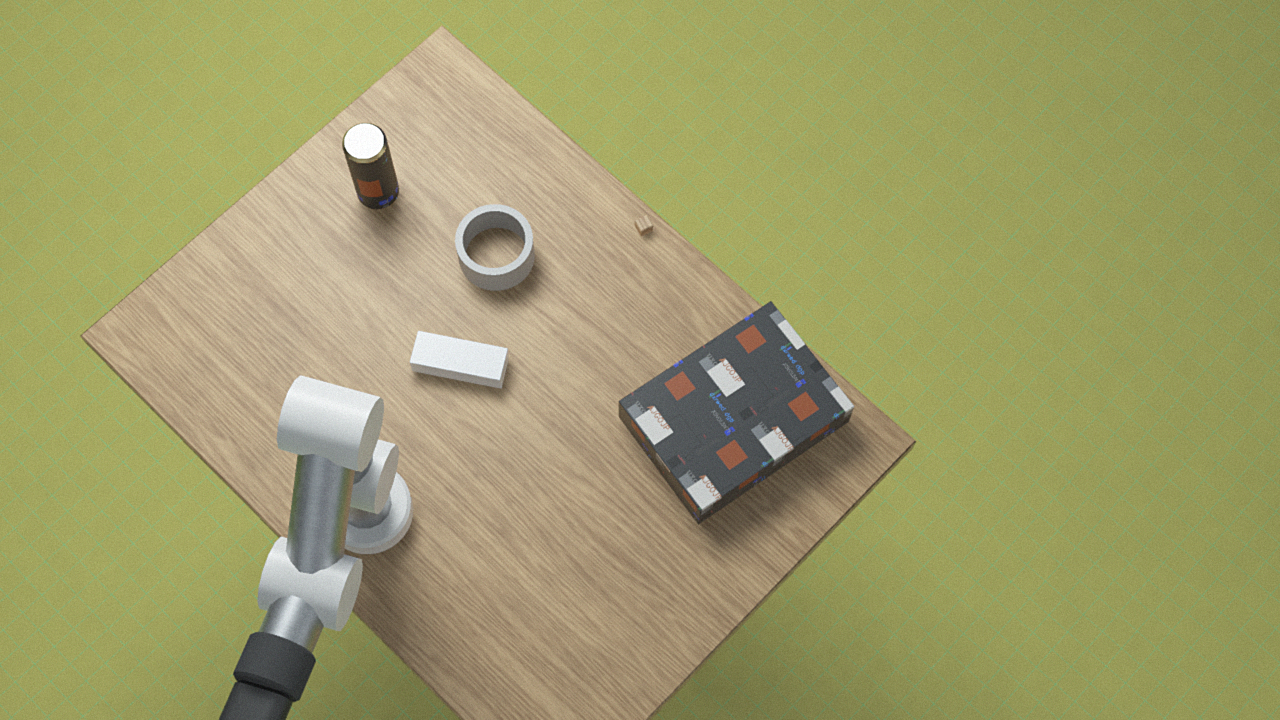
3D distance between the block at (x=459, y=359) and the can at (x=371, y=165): 0.25m
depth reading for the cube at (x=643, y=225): 2.25m
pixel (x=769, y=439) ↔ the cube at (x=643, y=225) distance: 0.33m
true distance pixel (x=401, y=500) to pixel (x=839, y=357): 1.18m
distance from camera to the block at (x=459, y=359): 2.17m
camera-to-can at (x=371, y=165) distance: 2.16m
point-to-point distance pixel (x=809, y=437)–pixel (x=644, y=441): 0.19m
